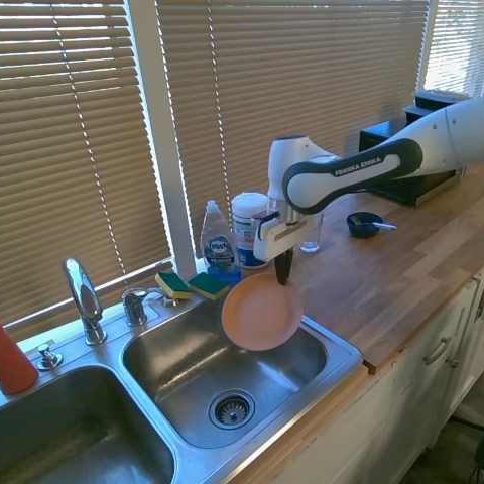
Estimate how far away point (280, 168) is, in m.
0.838
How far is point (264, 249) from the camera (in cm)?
85.7
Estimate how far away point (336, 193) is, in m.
0.733
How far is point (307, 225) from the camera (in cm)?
98.6
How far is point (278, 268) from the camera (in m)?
0.963
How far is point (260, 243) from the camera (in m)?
0.859
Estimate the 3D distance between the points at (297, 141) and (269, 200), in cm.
14.0
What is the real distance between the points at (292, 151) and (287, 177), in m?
0.087
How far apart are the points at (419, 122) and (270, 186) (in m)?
0.325
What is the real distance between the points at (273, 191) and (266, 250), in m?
0.129
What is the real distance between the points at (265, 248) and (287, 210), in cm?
9.6
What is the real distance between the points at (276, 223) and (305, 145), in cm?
17.6
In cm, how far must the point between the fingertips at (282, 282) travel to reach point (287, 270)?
3.7
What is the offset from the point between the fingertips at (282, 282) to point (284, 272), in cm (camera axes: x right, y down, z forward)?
0.5, -2.7, -2.7
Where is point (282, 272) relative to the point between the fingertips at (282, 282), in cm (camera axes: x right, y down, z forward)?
0.0, -2.7, -3.0
